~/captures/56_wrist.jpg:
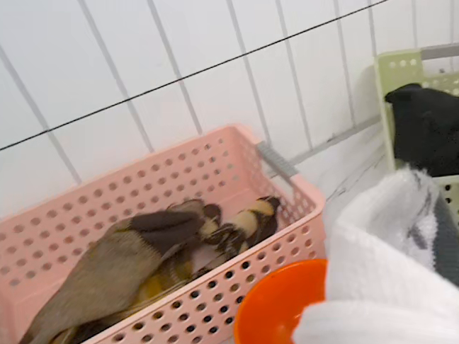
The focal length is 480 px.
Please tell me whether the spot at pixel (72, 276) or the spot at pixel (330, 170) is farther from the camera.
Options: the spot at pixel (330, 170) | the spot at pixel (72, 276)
the spot at pixel (330, 170)

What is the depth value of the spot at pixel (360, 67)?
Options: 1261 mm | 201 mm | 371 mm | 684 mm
684 mm

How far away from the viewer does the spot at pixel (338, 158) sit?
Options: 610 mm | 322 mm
610 mm

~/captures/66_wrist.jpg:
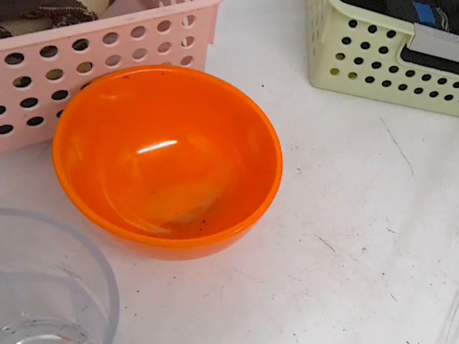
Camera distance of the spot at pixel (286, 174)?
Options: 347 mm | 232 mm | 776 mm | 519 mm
347 mm

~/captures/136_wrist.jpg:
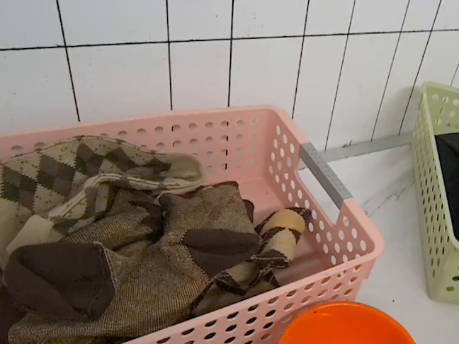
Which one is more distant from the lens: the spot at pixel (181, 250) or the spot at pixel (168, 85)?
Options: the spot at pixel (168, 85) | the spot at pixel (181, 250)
the spot at pixel (168, 85)

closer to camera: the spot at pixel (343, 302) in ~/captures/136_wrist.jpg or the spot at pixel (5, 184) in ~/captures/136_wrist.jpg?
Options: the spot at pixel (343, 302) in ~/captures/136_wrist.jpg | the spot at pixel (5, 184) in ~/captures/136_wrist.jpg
the spot at pixel (343, 302) in ~/captures/136_wrist.jpg

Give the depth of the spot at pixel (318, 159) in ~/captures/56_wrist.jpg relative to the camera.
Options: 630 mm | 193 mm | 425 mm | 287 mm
630 mm

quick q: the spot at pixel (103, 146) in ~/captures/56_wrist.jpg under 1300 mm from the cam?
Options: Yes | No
Yes

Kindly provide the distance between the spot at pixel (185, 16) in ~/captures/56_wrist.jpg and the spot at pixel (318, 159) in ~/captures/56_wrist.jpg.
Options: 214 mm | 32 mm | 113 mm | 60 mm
214 mm

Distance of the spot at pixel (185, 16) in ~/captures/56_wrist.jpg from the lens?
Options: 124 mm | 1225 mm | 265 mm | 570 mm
570 mm

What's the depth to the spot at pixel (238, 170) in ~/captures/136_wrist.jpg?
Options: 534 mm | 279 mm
534 mm

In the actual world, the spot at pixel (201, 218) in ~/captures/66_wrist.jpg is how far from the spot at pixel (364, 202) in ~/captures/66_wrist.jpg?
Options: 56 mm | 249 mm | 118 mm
118 mm

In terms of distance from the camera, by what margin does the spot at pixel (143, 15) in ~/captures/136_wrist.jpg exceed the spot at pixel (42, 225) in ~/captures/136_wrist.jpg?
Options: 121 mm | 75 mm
75 mm

